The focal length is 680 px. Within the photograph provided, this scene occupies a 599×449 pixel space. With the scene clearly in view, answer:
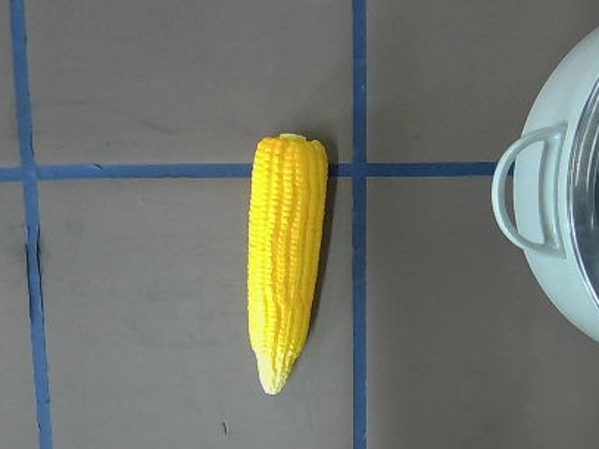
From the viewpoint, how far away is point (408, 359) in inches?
19.60

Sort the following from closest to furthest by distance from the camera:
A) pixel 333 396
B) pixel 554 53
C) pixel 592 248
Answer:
pixel 592 248
pixel 554 53
pixel 333 396

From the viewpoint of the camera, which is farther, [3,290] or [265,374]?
[3,290]

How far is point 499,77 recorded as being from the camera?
479 millimetres

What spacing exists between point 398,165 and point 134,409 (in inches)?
10.59

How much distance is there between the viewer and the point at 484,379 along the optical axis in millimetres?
493

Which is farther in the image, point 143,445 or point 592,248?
point 143,445

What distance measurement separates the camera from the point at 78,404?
521 millimetres

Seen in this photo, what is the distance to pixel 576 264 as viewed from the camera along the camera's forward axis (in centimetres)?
34.7

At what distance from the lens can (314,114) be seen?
0.493m

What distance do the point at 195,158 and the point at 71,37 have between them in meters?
0.119

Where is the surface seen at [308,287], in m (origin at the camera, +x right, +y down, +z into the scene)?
(0.006, 0.044, 0.467)

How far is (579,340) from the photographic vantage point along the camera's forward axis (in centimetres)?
48.5

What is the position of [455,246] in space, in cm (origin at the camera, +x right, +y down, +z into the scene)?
(11.4, 1.6, 49.0)

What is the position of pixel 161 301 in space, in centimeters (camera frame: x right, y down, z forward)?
(-10.2, 5.7, 51.1)

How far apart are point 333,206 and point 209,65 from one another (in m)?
0.132

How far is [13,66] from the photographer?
0.507 metres

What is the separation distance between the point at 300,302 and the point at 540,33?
0.252 metres

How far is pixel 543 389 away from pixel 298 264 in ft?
0.686

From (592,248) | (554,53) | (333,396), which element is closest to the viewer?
(592,248)

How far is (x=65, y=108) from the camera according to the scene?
50.6 centimetres

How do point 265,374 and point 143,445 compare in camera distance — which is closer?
point 265,374

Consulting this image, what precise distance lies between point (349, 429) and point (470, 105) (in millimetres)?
255
